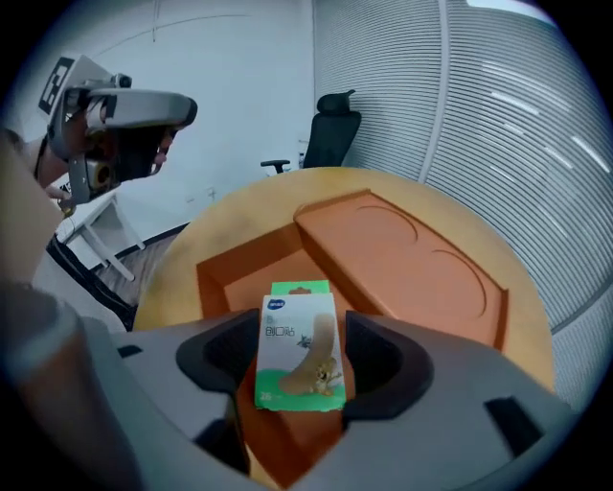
Operator: Could you tell me how far apart point (x=337, y=147) and point (x=421, y=283) really are? Reply in plain English.
Robot: Between point (x=337, y=147) and point (x=421, y=283), the distance is 0.963 metres.
Operator: How far does the camera sit from point (x=421, y=283)? Reply in plain English.
Robot: The camera is separated from point (x=421, y=283) by 0.113 metres.
Operator: If I'm looking through this camera, how far away is point (x=255, y=211)? Reply in plain English.
Robot: From the lens, point (x=255, y=211) is about 0.322 metres away.
Operator: What depth would a depth sensor at the camera report for point (x=337, y=147)? Reply in plain English.
Robot: Point (x=337, y=147) lies at roughly 0.821 metres from the camera.
